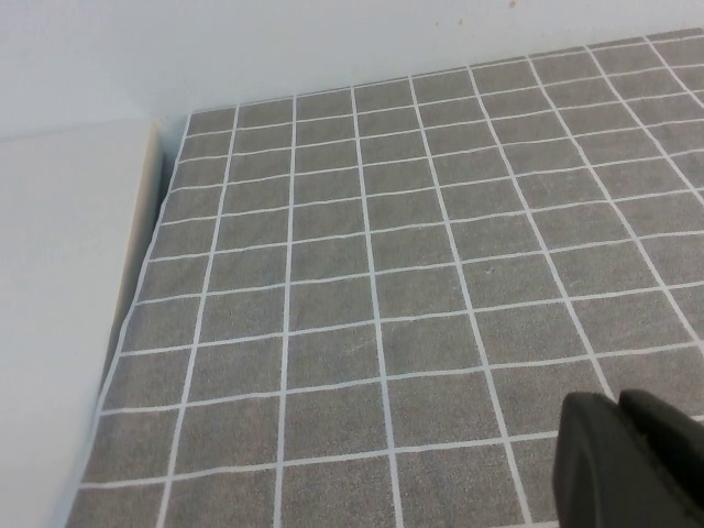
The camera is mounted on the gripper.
Input: Give me the direct distance from the pale white slab at (67, 286) to the wall at (330, 44). Roughly is fine.
Output: 0.29 m
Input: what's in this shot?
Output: A grey surface with a grid of pale lines, white surfaces behind it and to its left, and dark gripper parts at the bottom right.
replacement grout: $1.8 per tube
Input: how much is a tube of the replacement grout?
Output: It's $1.8 per tube.
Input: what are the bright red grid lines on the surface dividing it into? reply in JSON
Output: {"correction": "the grid lines are white, not red", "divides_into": "grey four-sided cells"}
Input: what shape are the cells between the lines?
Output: They're four-sided, roughly rectangular.
Input: camera to the point at (364, 275) distance pls
Roughly is fine.
Output: 0.39 m
